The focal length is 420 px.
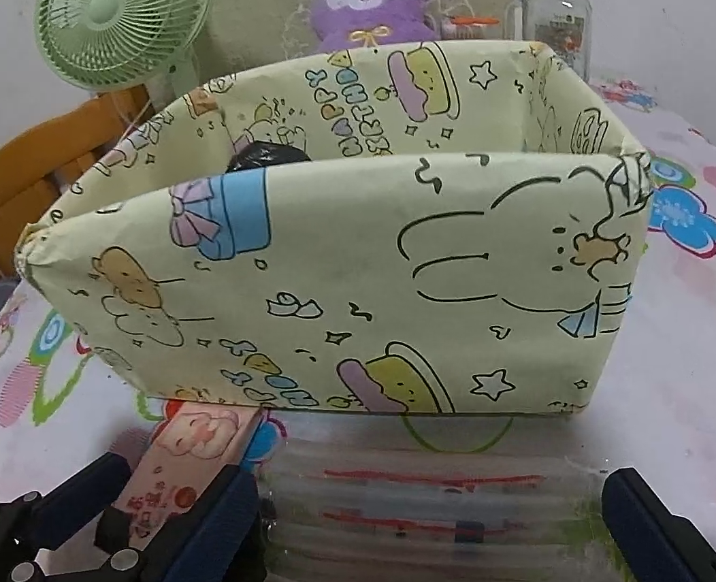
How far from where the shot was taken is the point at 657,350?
0.455 ft

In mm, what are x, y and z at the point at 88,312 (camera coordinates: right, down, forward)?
(-95, 3, 125)

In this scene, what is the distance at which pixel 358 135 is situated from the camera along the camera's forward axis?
8.65 inches

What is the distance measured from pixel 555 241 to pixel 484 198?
0.72 inches

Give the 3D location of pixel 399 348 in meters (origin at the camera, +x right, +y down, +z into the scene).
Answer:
(0.011, 0.016, 0.114)

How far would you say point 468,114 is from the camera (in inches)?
7.82

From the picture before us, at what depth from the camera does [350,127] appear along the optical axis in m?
0.22

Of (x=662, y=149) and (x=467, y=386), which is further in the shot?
(x=662, y=149)

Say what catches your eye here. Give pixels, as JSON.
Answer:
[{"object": "clear crinkly plastic packets", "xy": [433, 519]}]

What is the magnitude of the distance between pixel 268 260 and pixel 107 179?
0.12 metres

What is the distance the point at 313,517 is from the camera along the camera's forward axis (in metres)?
0.11

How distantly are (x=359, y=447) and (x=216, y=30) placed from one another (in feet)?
2.03

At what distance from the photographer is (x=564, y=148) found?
116 millimetres

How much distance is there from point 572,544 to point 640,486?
0.03 metres

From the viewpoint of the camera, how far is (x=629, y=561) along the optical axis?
2.68 inches

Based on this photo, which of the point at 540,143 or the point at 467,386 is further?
the point at 540,143

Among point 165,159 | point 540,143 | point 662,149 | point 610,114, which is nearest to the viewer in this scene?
point 610,114

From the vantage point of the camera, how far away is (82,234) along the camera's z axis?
3.99 inches
